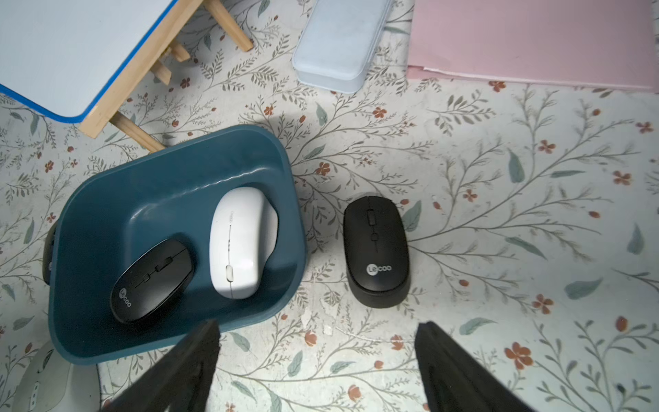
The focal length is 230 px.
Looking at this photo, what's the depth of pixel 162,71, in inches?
11 inches
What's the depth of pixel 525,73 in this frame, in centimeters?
25 centimeters
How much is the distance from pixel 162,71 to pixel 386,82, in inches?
10 inches
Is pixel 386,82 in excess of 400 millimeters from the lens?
No
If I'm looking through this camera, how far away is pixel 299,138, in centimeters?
29 centimeters
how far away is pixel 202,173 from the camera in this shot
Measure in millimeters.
270 millimeters
